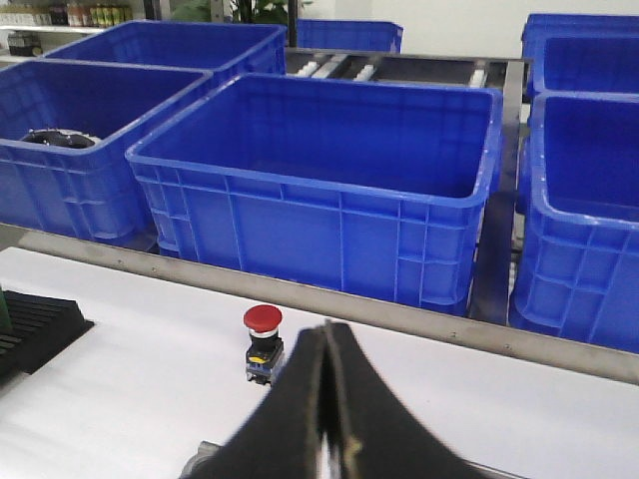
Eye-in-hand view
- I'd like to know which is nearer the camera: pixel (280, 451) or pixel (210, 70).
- Pixel (280, 451)
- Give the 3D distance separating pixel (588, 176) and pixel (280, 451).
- 31.0 inches
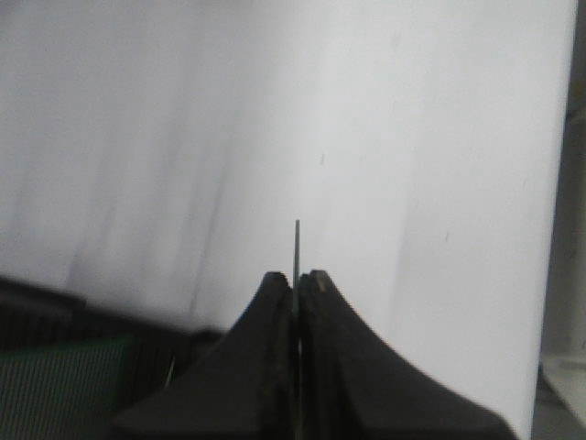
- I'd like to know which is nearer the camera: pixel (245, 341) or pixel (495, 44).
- Pixel (245, 341)
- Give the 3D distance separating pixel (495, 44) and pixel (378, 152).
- 3.9 inches
